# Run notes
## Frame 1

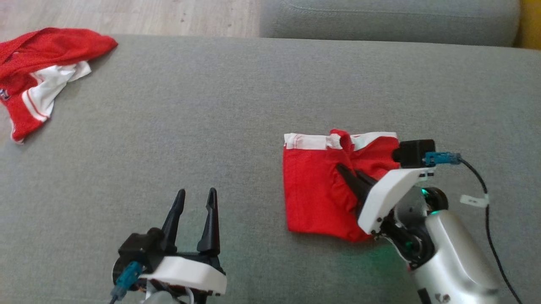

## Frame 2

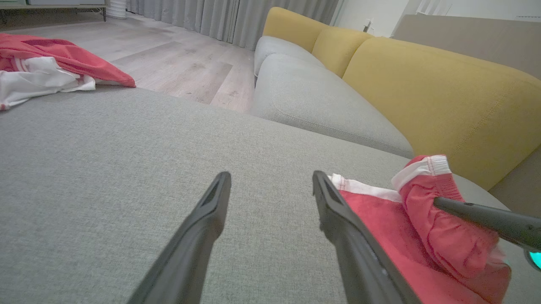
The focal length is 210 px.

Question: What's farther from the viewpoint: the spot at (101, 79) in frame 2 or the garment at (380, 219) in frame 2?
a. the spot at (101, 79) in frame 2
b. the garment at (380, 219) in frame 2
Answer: a.

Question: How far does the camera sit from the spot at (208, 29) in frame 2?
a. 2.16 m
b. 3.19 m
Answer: b.

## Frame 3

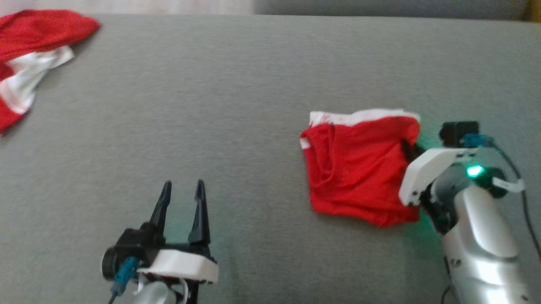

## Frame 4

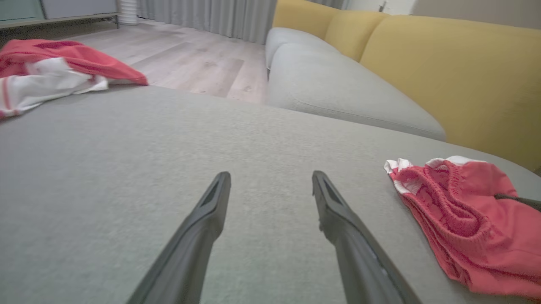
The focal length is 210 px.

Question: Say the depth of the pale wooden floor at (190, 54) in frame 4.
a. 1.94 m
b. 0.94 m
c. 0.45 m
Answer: a.

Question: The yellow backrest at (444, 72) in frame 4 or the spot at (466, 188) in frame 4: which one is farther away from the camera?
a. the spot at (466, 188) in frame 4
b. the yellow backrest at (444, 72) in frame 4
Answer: b.

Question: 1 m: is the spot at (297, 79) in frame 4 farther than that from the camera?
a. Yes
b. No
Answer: b.

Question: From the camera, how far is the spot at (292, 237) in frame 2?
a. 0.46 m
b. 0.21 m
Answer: b.

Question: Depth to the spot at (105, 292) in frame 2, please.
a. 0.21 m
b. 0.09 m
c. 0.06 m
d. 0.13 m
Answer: d.

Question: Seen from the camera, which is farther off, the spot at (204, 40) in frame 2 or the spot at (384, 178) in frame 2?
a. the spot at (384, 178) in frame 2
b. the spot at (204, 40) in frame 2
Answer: b.

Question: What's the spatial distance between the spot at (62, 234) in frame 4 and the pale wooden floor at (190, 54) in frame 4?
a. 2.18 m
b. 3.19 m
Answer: a.

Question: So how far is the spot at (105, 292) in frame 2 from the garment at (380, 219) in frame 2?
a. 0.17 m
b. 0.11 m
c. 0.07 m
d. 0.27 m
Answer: d.

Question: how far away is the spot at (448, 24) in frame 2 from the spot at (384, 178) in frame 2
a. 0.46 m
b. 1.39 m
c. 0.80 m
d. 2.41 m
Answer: b.

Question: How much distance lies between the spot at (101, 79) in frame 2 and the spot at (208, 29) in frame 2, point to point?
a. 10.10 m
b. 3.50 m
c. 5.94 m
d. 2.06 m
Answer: b.

